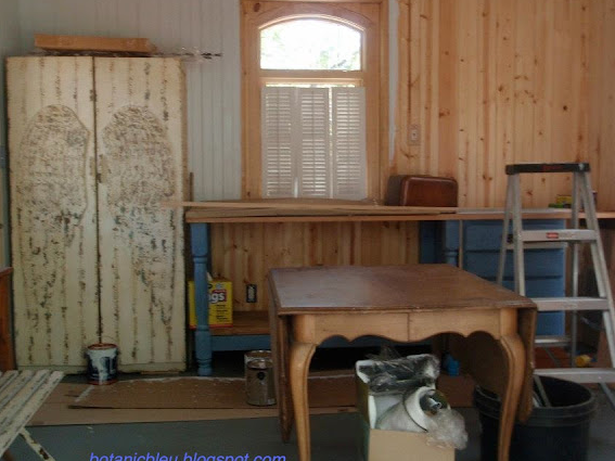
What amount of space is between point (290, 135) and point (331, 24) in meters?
0.90

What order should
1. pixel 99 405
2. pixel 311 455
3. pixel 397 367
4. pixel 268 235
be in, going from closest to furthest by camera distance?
pixel 397 367, pixel 311 455, pixel 99 405, pixel 268 235

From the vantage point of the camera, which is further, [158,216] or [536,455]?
[158,216]

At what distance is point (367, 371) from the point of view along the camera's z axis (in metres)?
2.92

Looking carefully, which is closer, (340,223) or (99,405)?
(99,405)

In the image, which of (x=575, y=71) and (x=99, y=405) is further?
(x=575, y=71)

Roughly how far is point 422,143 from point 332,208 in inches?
43.1

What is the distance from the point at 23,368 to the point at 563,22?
4609 millimetres

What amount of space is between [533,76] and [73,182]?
3450 mm

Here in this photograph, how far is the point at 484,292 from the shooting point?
116 inches

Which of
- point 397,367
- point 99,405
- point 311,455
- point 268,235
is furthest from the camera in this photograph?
point 268,235

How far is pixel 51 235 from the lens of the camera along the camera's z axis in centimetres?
479

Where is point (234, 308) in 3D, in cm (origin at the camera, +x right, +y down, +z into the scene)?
(-54, 58, 549)

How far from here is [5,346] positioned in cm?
312

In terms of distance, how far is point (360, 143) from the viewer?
5560mm

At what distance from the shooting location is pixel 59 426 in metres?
3.89

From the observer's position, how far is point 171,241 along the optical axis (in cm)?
484

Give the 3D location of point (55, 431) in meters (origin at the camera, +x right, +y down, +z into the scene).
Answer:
(-1.29, 1.03, 3.82)

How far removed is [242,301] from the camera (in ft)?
18.0

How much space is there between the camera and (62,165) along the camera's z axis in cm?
476

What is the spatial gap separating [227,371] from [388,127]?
2119mm

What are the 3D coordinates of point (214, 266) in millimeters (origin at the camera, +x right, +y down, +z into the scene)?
(-686, 263, 5469)

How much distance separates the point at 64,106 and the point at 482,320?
3161 millimetres
